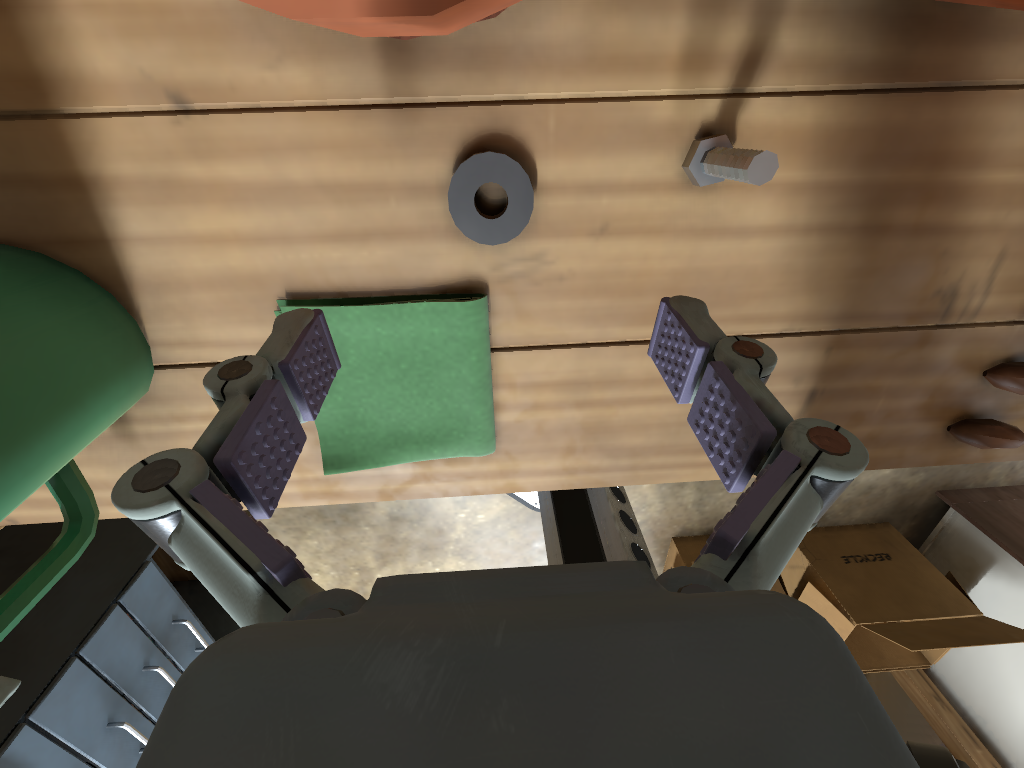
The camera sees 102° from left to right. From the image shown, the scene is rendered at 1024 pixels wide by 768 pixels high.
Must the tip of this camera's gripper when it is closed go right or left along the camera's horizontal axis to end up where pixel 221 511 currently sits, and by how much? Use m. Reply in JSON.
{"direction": "left", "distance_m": 0.047}

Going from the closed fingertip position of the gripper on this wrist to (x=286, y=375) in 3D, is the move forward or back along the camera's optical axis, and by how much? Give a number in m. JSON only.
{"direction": "back", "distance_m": 0.029}

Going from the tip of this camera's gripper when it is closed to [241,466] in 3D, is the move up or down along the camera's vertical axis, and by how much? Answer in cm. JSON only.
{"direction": "down", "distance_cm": 3.5}

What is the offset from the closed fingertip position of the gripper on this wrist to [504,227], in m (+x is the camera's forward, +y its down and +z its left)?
(0.060, -0.057, -0.002)

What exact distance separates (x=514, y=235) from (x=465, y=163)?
38 millimetres

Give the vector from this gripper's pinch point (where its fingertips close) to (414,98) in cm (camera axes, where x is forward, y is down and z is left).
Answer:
(3.9, -10.4, 3.6)

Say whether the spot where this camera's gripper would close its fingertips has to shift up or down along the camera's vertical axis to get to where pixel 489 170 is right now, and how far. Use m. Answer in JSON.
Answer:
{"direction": "up", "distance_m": 0.077}

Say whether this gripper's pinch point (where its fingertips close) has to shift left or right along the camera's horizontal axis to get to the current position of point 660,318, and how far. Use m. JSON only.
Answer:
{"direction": "right", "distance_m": 0.054}

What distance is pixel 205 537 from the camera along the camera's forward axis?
0.242 feet

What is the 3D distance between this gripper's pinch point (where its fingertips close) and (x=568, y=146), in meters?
0.11

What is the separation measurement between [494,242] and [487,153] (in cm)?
3.8

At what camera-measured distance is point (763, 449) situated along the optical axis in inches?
3.61

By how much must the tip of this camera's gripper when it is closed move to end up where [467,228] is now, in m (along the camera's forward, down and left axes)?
(0.059, -0.056, 0.016)

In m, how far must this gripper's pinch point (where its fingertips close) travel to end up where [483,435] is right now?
0.14

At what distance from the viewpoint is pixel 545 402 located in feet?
0.87

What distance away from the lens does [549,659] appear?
0.144 ft

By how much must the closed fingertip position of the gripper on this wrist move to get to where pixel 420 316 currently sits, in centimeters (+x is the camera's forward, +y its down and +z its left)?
(8.3, -1.8, 4.3)

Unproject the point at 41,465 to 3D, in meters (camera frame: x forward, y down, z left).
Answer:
(0.175, 0.034, 0.198)

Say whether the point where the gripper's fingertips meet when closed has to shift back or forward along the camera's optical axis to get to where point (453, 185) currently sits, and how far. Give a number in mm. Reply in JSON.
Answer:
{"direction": "forward", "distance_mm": 49}

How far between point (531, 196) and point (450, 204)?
3.8 centimetres
